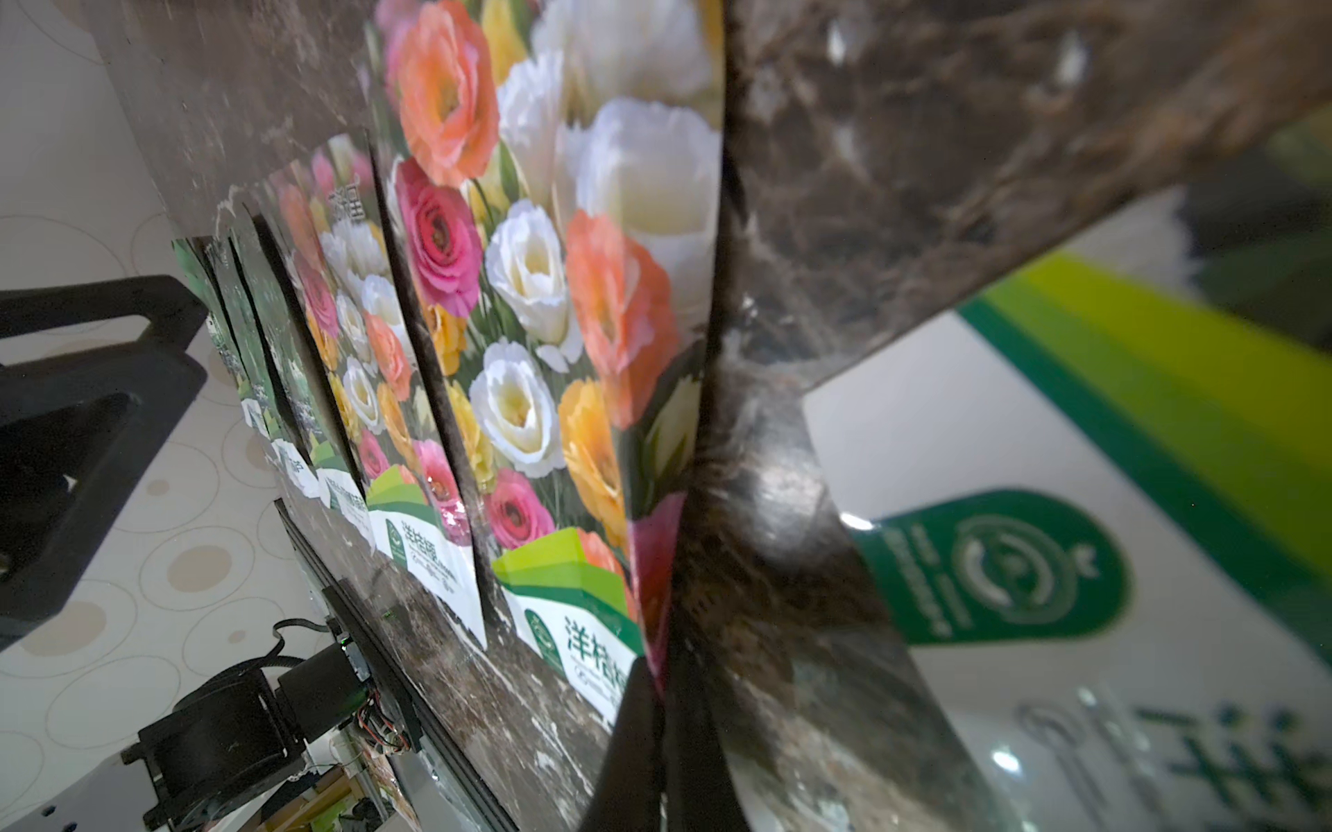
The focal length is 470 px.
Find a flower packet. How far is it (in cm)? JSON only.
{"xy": [321, 200], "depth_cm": 16.0}
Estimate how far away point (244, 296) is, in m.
0.300
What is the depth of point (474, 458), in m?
0.144
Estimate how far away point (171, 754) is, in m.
0.350
